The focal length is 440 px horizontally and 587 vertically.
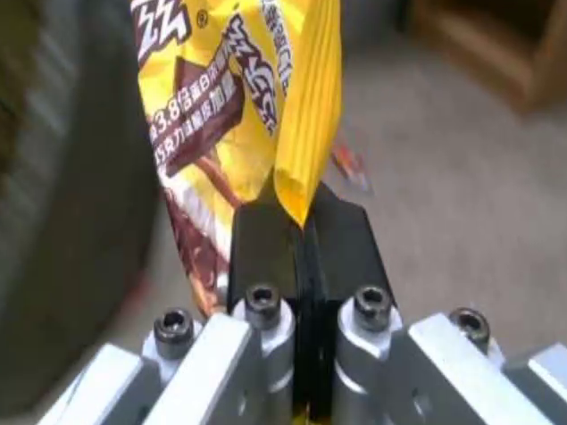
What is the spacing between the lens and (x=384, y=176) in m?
0.932

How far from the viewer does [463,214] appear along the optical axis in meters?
0.879

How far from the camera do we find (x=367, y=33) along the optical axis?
1.092m

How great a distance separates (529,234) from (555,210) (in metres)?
0.101

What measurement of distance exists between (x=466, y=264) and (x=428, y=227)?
8.7 centimetres

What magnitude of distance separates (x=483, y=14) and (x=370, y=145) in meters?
0.553

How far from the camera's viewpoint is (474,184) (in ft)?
3.086

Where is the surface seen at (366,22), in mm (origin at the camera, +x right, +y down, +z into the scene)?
(201, -349, 1073)

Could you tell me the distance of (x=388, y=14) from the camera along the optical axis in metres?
1.114

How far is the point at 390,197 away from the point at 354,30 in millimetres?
348

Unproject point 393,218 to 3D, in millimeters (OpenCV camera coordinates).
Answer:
(209, 8, 857)

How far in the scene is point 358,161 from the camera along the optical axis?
0.961 metres

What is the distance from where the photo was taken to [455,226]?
2.805 ft

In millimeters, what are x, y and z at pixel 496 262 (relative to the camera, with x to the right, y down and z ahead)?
(377, 67, 803)

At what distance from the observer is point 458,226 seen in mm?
856

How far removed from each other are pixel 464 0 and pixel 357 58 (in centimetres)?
36.1

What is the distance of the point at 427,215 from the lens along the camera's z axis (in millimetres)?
867
